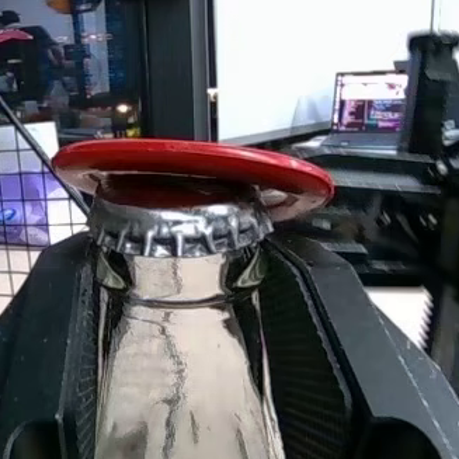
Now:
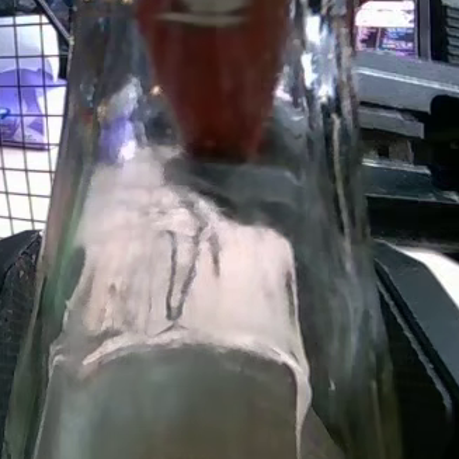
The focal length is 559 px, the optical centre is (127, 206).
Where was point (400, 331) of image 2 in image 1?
on the gripper
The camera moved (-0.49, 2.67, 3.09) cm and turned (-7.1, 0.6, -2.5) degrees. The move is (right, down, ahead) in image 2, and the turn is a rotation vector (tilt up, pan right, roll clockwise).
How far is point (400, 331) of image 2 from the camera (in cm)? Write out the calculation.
In image 1: it moves with the camera, so can't triangulate
Estimated depth ≈ 6.8 cm
